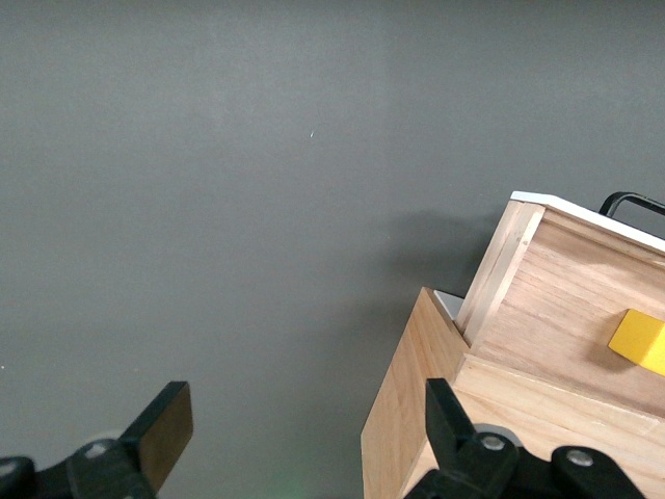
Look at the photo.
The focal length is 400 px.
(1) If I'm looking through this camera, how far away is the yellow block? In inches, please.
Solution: 15.3 inches, roughly.
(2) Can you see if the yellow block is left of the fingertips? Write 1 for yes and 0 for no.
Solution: 0
